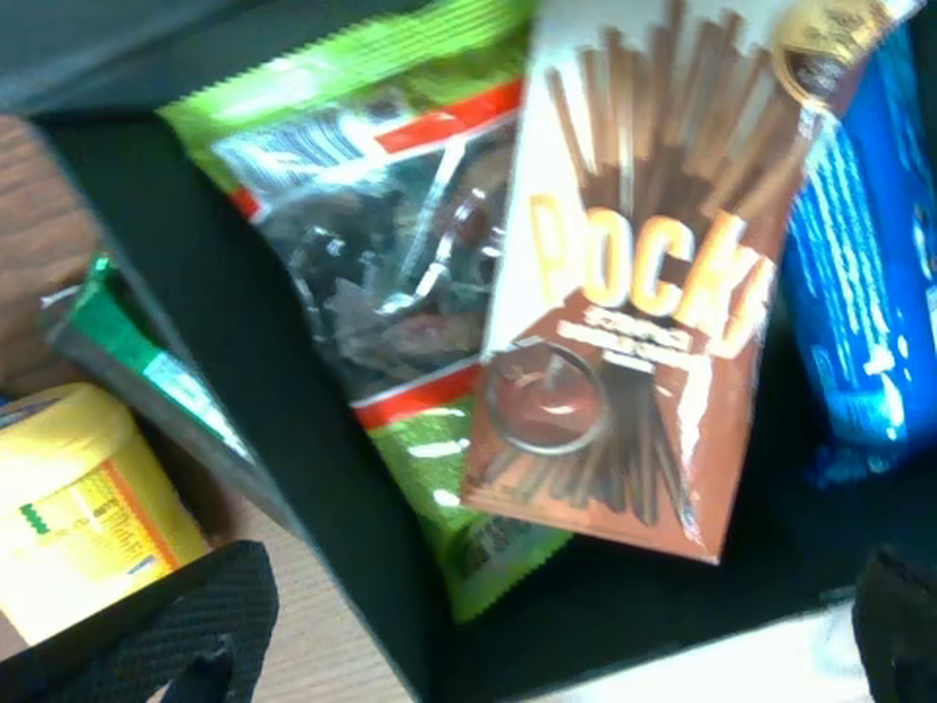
Operator: Suppose a check flags an error unless the yellow can near (67, 526) sits right of the gripper from the camera's view. Would the check pass?
Robot: no
Operator: Which side of the yellow can near (67, 526) is its far side from the gripper, right or left, as the camera sees it?
Robot: left
